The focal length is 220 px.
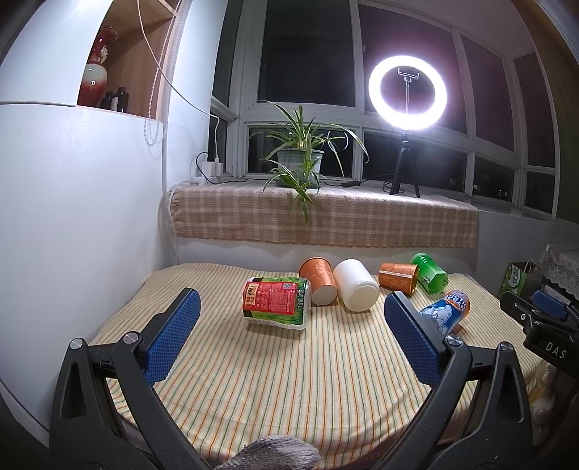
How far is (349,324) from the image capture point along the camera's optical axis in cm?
35.3

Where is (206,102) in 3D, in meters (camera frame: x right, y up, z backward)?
(-0.328, 0.496, -0.729)

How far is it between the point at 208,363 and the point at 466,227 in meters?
0.740

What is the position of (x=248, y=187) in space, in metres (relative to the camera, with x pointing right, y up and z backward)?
(-0.113, 0.111, -0.595)

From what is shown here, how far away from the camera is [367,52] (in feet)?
3.377

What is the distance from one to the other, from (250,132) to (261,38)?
0.672 m

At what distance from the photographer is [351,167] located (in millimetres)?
1284

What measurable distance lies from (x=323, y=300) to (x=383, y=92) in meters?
0.647

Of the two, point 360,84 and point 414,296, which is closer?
point 414,296

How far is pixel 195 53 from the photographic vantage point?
54.4 cm

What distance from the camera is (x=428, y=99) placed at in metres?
0.512

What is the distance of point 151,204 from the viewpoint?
19.98 inches

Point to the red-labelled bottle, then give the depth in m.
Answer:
[277, 303], 0.312 m

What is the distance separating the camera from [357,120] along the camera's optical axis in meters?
1.176

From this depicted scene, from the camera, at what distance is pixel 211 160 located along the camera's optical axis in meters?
0.873

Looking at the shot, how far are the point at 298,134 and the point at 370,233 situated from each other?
361 mm

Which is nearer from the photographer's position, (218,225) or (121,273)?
(121,273)

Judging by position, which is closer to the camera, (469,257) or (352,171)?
(469,257)
